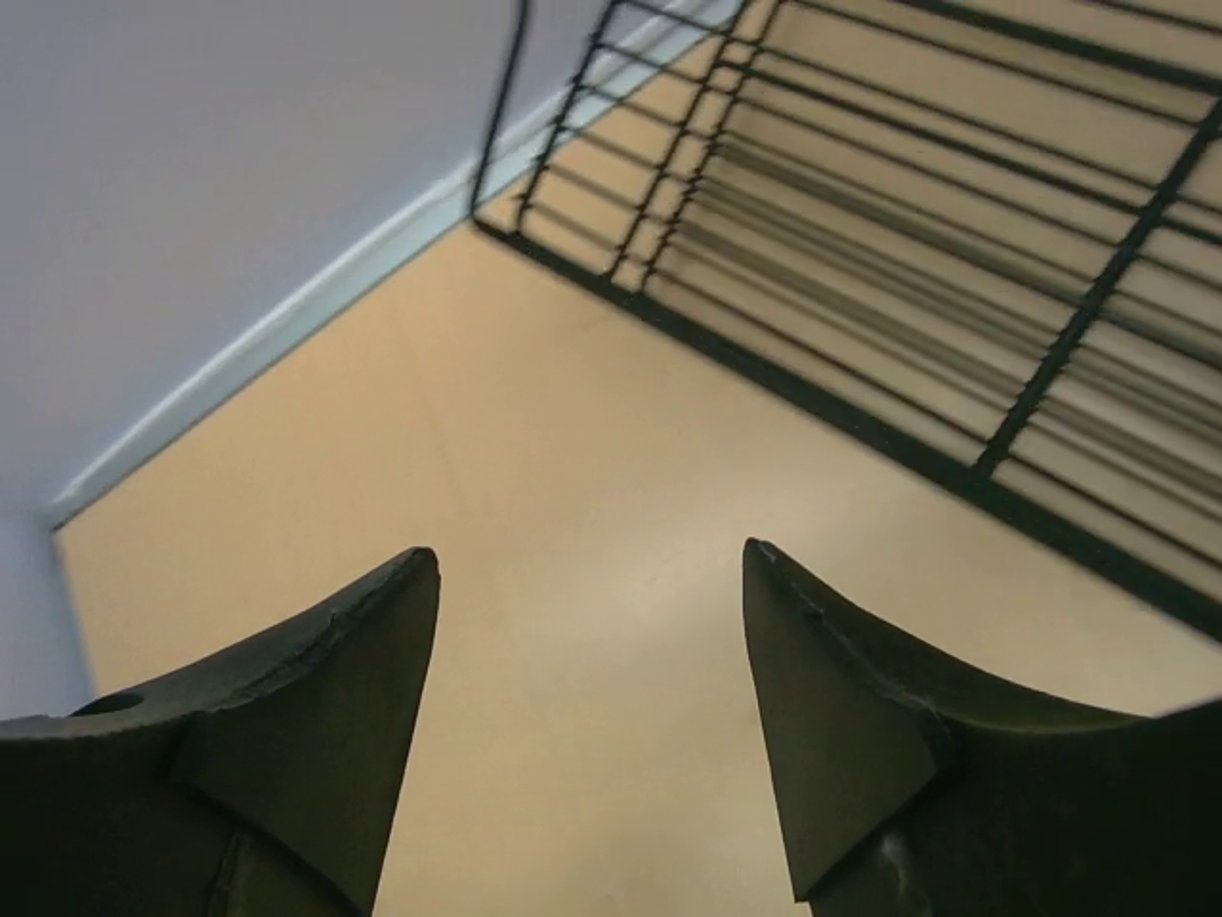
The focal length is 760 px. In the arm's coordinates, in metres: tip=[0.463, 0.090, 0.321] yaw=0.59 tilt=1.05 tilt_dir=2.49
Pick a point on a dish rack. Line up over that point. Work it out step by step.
Dish rack: at (930, 218)
Where the gripper would land: (875, 538)
Gap right in the image ≈ 0.036 m
Gap up in the image ≈ 0.161 m
Image right, in the arm's axes = (cos(yaw), sin(yaw)) = (cos(0.59), sin(0.59)) = (0.831, 0.556)
Image up, in the arm's axes = (-sin(yaw), cos(yaw)) = (-0.556, 0.831)
Move = gap right · image right + gap up · image up = 0.036 · (0.831, 0.556) + 0.161 · (-0.556, 0.831) = (-0.060, 0.154) m
Goal = tip + move = (0.463, 0.090) + (-0.060, 0.154) = (0.403, 0.244) m
Length of the move = √((-0.060)² + 0.154²) = 0.165 m
Lined up to begin with (within 0.02 m)? 0.165 ≥ 0.02, so no
